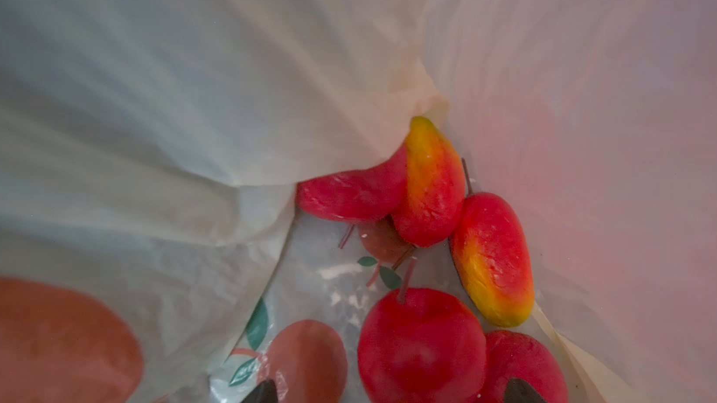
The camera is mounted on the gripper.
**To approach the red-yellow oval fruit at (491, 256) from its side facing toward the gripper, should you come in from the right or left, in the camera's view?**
Left

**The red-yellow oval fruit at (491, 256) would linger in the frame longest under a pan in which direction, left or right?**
Right

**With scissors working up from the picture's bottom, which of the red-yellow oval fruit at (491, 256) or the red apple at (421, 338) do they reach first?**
The red apple

